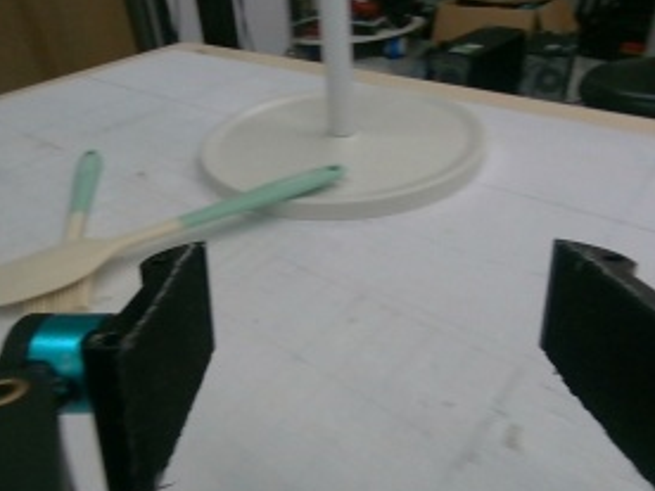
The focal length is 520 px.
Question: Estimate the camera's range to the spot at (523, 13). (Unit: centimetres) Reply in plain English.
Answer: The camera is 231.8 cm from the spot at (523, 13).

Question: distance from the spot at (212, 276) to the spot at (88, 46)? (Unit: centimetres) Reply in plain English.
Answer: That's roughly 195.1 cm.

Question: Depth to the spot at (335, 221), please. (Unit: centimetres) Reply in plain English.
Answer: Close to 30.4 cm.

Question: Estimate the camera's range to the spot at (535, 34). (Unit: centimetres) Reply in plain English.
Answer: That's 180.1 cm.

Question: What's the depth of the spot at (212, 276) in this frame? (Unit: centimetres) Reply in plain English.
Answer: Roughly 26.9 cm.

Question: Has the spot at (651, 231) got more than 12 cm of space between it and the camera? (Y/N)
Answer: Y

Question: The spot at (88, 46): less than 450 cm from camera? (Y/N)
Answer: Y

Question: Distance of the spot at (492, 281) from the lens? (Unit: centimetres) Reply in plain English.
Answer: Maybe 25.0 cm.

